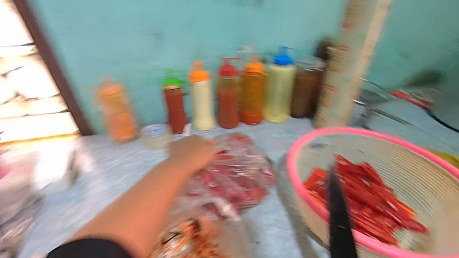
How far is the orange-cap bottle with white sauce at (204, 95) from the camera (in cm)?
64.0
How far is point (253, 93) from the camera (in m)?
0.650
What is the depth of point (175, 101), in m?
0.601
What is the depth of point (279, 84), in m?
0.640
